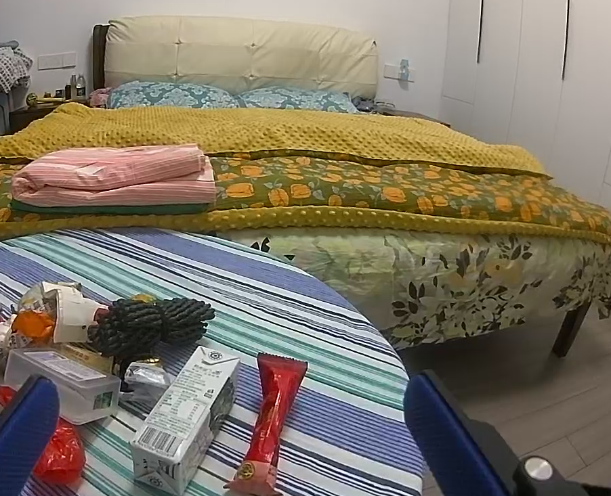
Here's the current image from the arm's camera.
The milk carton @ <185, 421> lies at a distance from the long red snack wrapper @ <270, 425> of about 0.06 metres.
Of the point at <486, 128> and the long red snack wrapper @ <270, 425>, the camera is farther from the point at <486, 128>.
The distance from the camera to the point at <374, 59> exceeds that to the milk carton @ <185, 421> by 2.27 metres.
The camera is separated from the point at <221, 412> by 0.31 metres.
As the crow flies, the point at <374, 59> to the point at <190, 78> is 1.19 metres.
